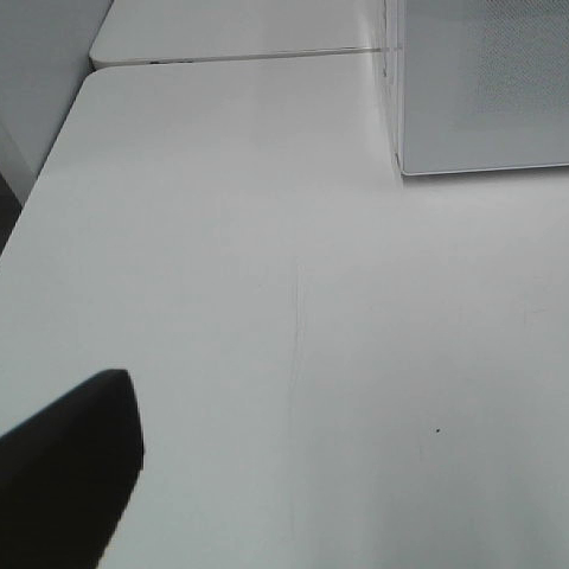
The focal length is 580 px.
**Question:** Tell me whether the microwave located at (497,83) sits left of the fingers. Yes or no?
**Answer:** no

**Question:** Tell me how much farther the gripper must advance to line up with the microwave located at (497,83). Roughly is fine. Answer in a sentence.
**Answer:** Moving straight along its axis, the tool tip reaches the level of the microwave located at (497,83) after 15 inches.

